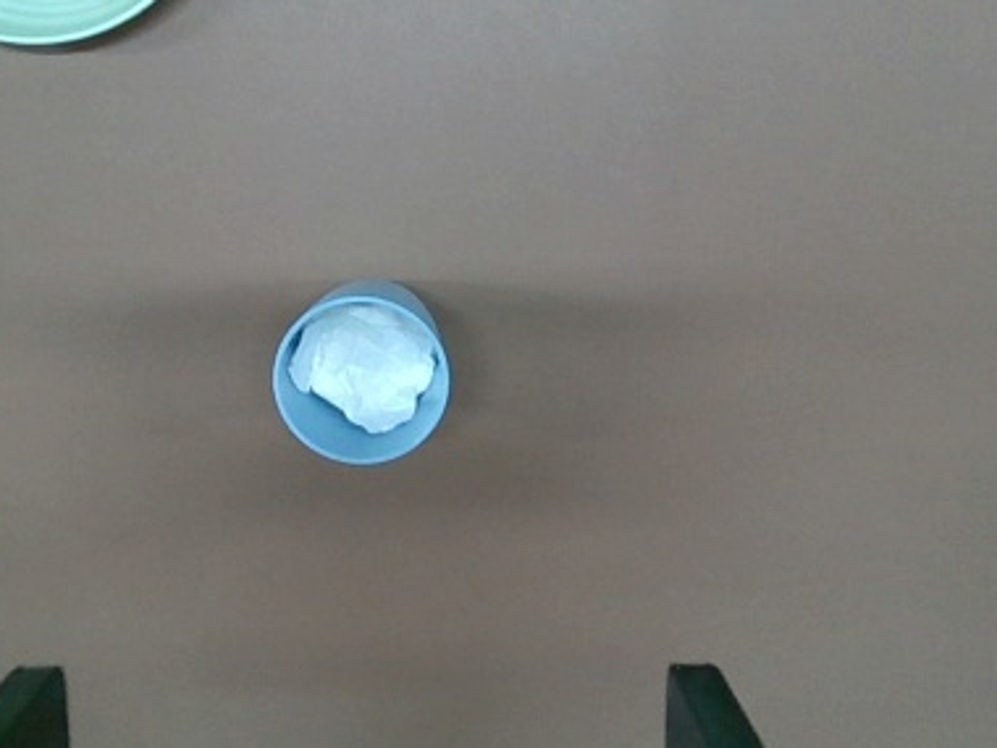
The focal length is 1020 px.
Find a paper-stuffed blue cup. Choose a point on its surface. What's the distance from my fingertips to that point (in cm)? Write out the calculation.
Where the fingertips would meet: at (369, 687), depth ≈ 16.4 cm
Paper-stuffed blue cup: at (363, 358), depth ≈ 49.3 cm
Ahead = object depth - fingertip depth = 49.3 - 16.4 = 32.9 cm
Right of the fingertips ≈ -2.3 cm
Down from the fingertips ≈ -3.5 cm
Distance = √(ahead² + right² + down²) = √(32.9² + (-2.3)² + (-3.5)²) = 33.2 cm
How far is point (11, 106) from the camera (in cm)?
53.4
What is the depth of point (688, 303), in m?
0.56
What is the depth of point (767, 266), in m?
0.55
